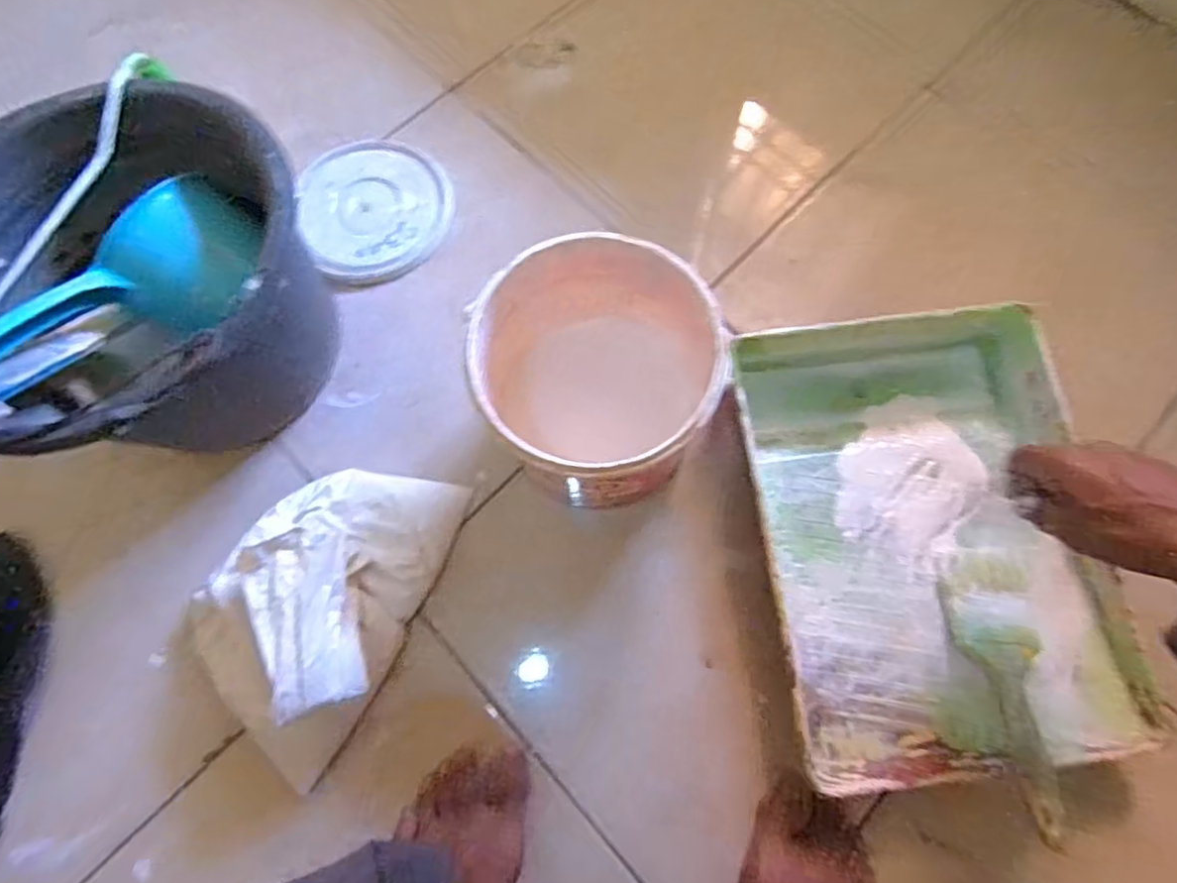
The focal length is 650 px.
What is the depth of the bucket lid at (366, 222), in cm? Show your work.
Opposite edges: (297, 212), (454, 212)
Real size across the line of sight: about 16.9 cm
Apparent size = 454 - 297 = 157 px
Depth = focal length * real size / apparent size = 650 * 16.9 / 157 = 70.0 cm
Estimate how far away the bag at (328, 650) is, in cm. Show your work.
Opposite edges: (467, 486), (285, 779)
Real size across the line of sight: about 27.9 cm
Apparent size = sqrt((467 - 285)^2 + (779 - 486)^2) = 345 px
Depth = focal length * real size / apparent size = 650 * 27.9 / 345 = 52.6 cm
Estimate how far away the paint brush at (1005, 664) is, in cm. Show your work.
Opposite edges: (973, 552), (1050, 847)
Real size across the line of sight: about 22.8 cm
Apparent size = sqrt((1050 - 973)^2 + (847 - 552)^2) = 305 px
Depth = focal length * real size / apparent size = 650 * 22.8 / 305 = 48.6 cm
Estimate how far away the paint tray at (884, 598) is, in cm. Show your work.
Opposite edges: (905, 314), (992, 772)
Real size across the line of sight: about 39.6 cm
Apparent size = sqrt((992 - 905)^2 + (772 - 314)^2) = 466 px
Depth = focal length * real size / apparent size = 650 * 39.6 / 466 = 55.2 cm
